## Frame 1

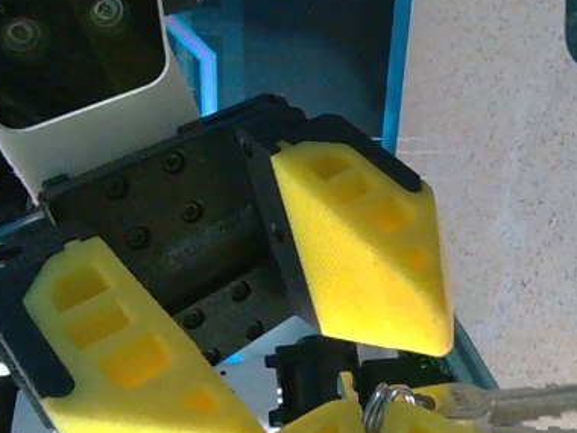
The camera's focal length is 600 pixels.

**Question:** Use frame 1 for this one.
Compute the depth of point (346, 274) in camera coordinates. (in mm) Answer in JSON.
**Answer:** {"estimate_mm": 144}

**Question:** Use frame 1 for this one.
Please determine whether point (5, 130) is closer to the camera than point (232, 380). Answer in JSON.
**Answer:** {"estimate": true}

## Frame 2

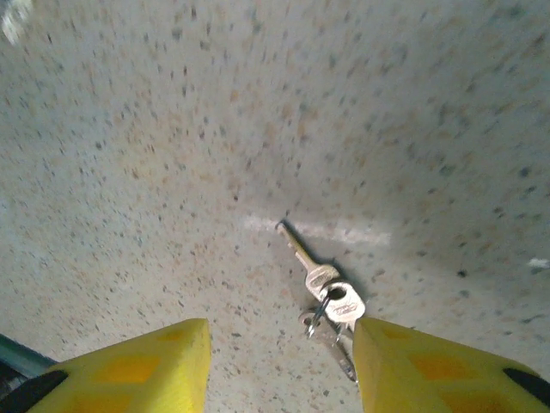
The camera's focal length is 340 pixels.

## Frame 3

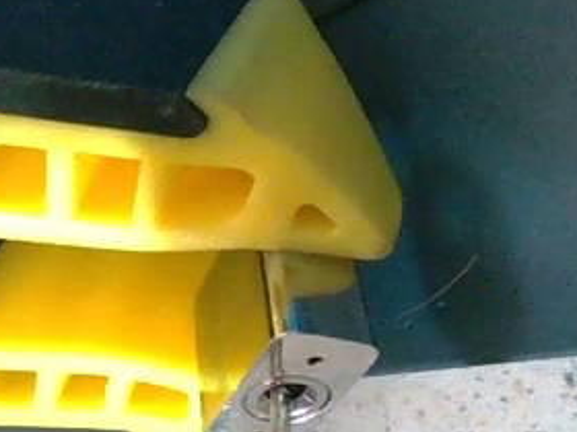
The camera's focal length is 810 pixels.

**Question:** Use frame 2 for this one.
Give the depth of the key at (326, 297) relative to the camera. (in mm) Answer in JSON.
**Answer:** {"estimate_mm": 119}

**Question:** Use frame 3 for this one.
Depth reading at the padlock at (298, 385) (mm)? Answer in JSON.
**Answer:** {"estimate_mm": 106}

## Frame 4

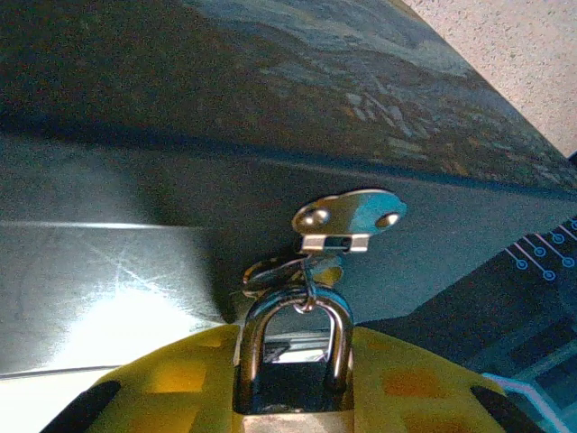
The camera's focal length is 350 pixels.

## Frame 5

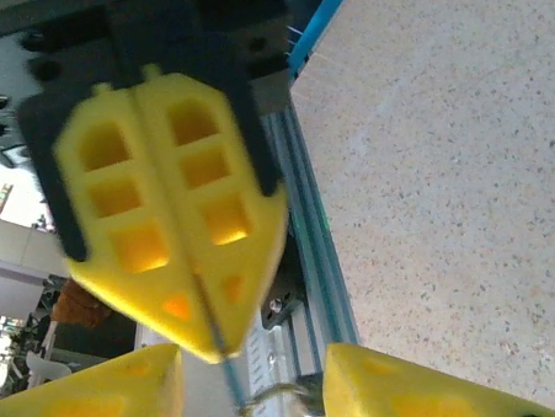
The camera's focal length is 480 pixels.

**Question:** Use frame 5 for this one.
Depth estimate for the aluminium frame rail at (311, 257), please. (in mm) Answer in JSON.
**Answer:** {"estimate_mm": 481}

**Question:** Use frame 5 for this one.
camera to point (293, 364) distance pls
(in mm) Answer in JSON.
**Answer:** {"estimate_mm": 451}

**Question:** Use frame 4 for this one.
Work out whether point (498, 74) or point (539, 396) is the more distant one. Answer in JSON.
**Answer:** {"estimate": "point (539, 396)"}

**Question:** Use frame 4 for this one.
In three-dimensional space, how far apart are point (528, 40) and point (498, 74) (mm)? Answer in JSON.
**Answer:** {"estimate_mm": 34}

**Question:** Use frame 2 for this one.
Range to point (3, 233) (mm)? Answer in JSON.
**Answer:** {"estimate_mm": 242}

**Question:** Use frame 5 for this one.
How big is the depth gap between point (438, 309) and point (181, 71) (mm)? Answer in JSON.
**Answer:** {"estimate_mm": 217}

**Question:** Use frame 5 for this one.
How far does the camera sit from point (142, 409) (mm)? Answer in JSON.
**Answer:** {"estimate_mm": 66}

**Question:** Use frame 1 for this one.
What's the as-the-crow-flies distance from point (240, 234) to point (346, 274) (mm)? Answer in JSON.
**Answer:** {"estimate_mm": 46}

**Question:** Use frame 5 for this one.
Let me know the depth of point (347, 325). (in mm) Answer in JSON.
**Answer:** {"estimate_mm": 401}

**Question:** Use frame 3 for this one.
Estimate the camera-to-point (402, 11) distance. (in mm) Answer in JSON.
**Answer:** {"estimate_mm": 120}

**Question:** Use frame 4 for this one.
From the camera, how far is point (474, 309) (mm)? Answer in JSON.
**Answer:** {"estimate_mm": 660}

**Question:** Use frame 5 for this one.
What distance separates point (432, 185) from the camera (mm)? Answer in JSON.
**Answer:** {"estimate_mm": 363}

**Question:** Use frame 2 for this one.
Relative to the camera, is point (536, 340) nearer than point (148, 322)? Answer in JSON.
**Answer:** {"estimate": true}

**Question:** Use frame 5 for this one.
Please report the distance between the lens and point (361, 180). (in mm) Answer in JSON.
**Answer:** {"estimate_mm": 446}

